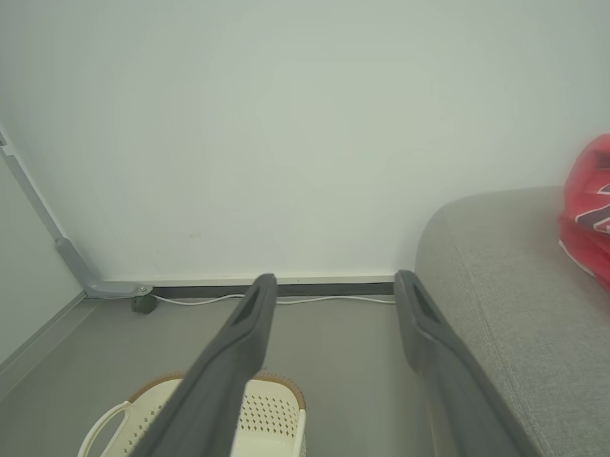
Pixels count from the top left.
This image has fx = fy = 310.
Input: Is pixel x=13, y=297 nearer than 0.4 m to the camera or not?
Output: No.
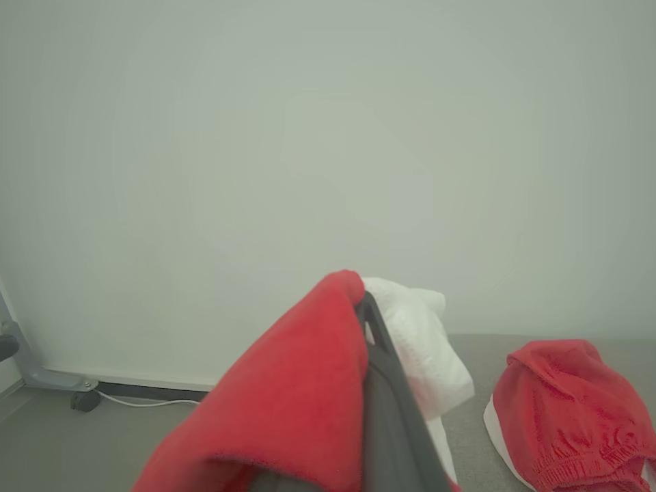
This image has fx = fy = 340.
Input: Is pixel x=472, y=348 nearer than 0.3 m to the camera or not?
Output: No.
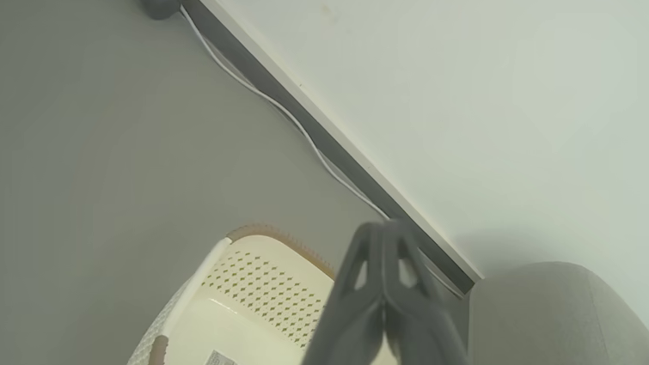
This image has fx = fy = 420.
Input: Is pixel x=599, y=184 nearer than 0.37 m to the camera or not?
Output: No.
